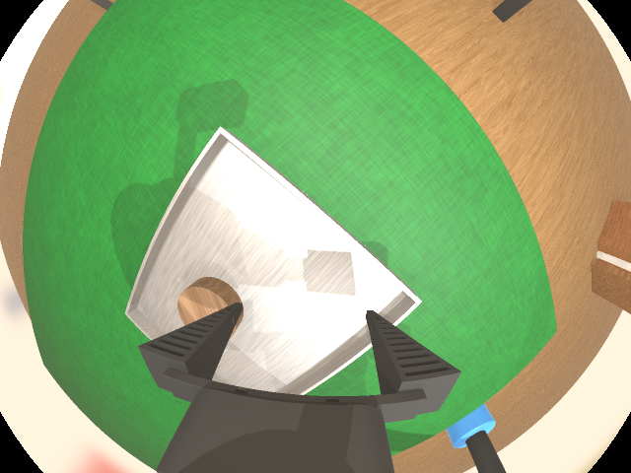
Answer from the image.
what is distance of the cylinder at x=206, y=300 to the camera
Give it in cm. Number only. 15.3
How far apart, point to point, are pixel x=382, y=287 and the cylinder at x=206, y=300 (cm)? Number only. 13.7
Measure the straight-line distance from the tray at x=268, y=272 to pixel x=115, y=357. Give it in cm. Number only. 33.0
